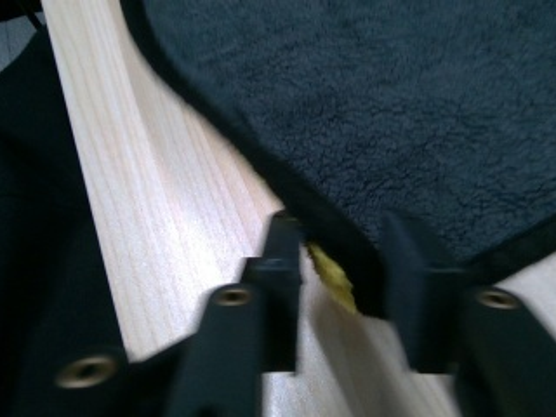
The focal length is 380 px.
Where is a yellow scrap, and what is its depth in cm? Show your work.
Location: (332, 277)
Edges: (312, 242), (356, 313)
Apparent size = √((356 - 312)² + (313 - 242)²) = 84 px
Actual size ≈ 2.1 cm
Depth = focal length · actual size / apparent size = 380 · 2.1 / 84 = 9.5 cm
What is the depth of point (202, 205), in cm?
14.3
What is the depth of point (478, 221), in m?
0.10
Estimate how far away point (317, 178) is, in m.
0.12
